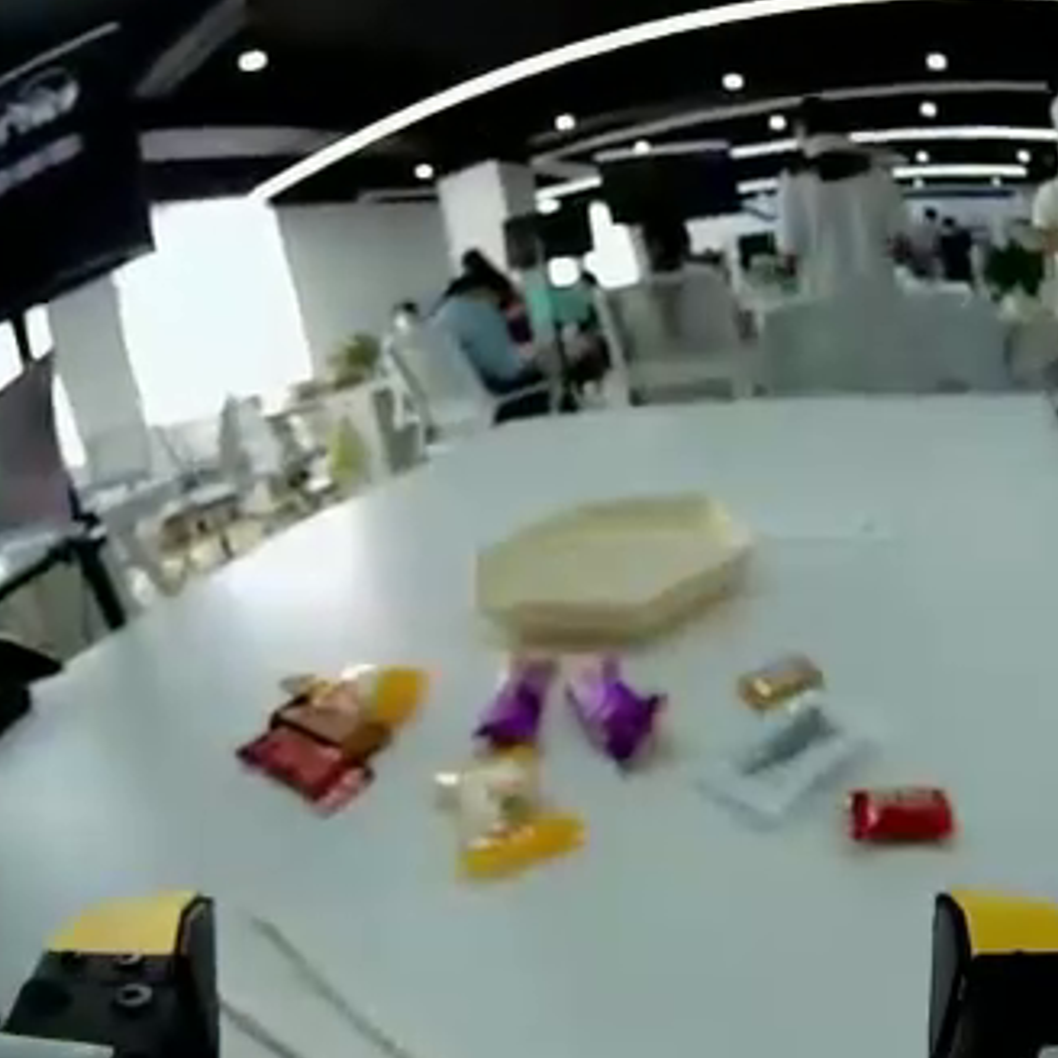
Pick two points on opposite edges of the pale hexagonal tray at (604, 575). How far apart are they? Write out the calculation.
Actual size ≈ 18.7 cm
Edge pixels: (480, 589), (746, 556)
Apparent size = √((746 − 480)² + (589 − 556)²) = 268 px
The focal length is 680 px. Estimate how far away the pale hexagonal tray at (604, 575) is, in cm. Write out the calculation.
Depth = focal length × actual size ÷ apparent size = 680 × 18.7 ÷ 268 = 47.4 cm
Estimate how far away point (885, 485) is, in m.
0.600
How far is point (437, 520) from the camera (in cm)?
75.8
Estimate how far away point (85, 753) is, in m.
0.399
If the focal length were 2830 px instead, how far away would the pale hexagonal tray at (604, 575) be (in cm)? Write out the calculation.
Depth = focal length × actual size ÷ apparent size = 2830 × 18.7 ÷ 268 = 197.5 cm
